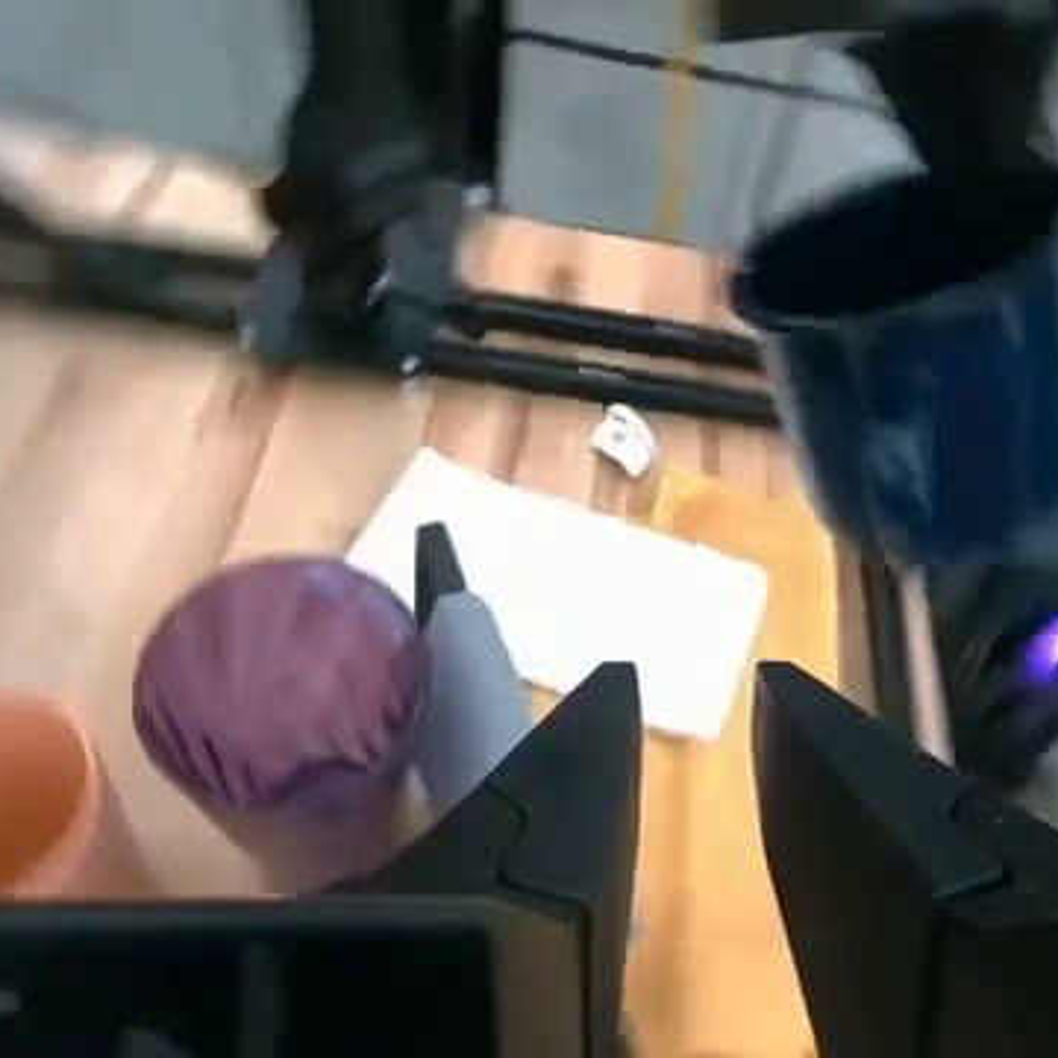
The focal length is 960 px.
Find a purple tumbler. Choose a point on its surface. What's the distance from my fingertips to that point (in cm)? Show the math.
Where the fingertips would meet: at (709, 698), depth ≈ 10.9 cm
Purple tumbler: at (283, 671), depth ≈ 30.7 cm
Ahead = object depth - fingertip depth = 30.7 - 10.9 = 19.8 cm
Right of the fingertips ≈ -11.8 cm
Down from the fingertips ≈ 2.5 cm
Straight-line distance = sqrt(ahead^2 + right^2 + down^2) = sqrt(19.8^2 + (-11.8)^2 + 2.5^2) = 23.2 cm
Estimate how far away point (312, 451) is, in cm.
60.5
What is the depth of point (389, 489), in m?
0.60
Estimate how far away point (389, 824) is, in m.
0.36
